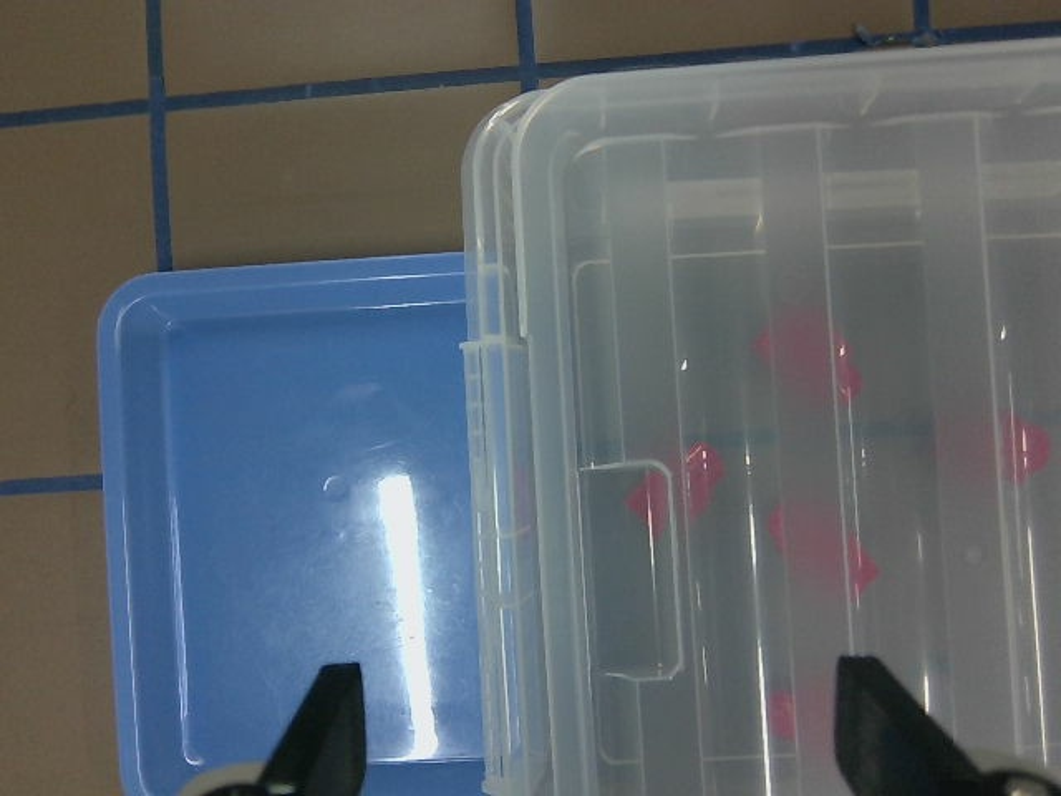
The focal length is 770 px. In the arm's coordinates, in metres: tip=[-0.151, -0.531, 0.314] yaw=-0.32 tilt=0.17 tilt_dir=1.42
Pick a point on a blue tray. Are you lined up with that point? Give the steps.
Blue tray: at (282, 402)
Going straight down, the gripper lands at: (576, 523)
Error right in the picture ≈ -0.182 m
Error up in the picture ≈ 0.080 m
Picture right, in the arm's axes = (cos(yaw), sin(yaw)) = (cos(-0.32), sin(-0.32)) = (0.949, -0.315)
Picture up, in the arm's axes = (-sin(yaw), cos(yaw)) = (0.315, 0.949)
Move = error right · picture right + error up · picture up = -0.182 · (0.949, -0.315) + 0.080 · (0.315, 0.949) = (-0.148, 0.133) m
Target = tip + move = (-0.151, -0.531) + (-0.148, 0.133) = (-0.299, -0.398) m
Distance to move = √((-0.148)² + 0.133²) = 0.199 m
Lined up (within 0.02 m)? 0.199 ≥ 0.02, so no
